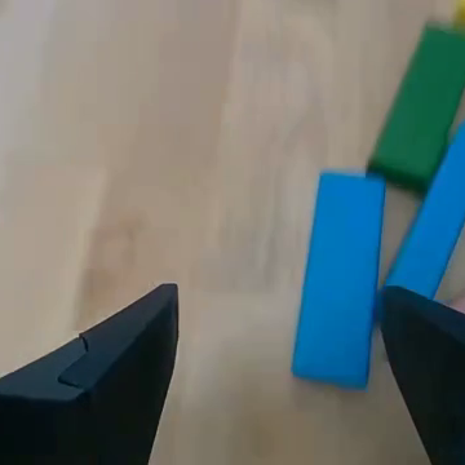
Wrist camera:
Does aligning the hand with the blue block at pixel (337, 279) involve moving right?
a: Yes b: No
a
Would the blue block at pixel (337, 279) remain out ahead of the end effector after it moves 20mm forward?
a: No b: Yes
b
